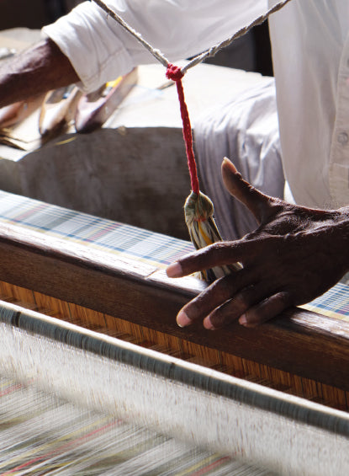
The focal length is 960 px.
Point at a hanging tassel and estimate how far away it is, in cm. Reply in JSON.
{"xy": [196, 199], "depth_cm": 81.7}
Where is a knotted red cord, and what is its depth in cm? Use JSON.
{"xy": [186, 122], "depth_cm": 81.6}
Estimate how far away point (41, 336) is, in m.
0.73
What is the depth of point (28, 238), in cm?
87.4
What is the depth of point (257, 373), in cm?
79.9
